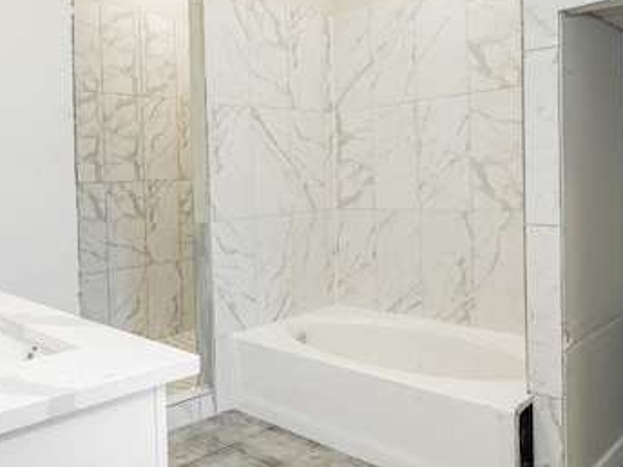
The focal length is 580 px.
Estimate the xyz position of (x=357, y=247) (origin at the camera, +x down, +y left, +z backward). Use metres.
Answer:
(0.07, -0.26, -3.42)

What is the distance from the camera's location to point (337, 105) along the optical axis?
3.44 m

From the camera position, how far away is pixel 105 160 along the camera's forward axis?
3616 millimetres

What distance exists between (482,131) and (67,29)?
1930 millimetres

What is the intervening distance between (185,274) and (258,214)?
51.2 inches

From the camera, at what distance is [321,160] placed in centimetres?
343

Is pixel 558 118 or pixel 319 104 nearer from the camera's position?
pixel 558 118

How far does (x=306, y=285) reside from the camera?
3381mm

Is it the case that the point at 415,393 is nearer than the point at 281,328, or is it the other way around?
the point at 415,393

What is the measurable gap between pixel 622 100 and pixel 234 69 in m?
1.78

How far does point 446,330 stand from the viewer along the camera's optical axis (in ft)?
9.77

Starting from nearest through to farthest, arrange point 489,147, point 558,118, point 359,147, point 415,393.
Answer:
point 558,118
point 415,393
point 489,147
point 359,147

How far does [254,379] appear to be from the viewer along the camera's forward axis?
296 centimetres

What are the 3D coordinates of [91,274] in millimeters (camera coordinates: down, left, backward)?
(256, 1402, -3591)

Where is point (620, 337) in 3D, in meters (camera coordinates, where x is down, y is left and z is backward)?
(0.42, -1.26, -2.54)

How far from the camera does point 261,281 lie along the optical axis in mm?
3123

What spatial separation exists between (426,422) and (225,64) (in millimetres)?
1898

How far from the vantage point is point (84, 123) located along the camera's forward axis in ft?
11.4

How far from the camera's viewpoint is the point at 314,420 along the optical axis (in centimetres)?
270

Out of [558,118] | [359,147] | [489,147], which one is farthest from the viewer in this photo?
[359,147]

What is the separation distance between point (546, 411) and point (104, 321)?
265cm

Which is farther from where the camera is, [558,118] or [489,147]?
[489,147]

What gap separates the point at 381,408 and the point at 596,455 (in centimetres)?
80
